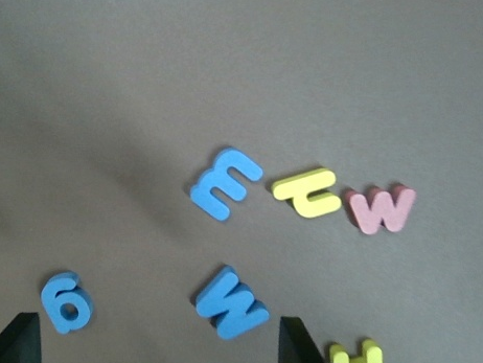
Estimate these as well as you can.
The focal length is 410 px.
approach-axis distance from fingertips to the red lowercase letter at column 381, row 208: 2 inches
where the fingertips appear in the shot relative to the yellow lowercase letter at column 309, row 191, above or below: Below
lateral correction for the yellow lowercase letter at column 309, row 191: Right
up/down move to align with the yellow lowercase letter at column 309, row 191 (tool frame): Up by 2 inches
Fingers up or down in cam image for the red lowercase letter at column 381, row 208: Up
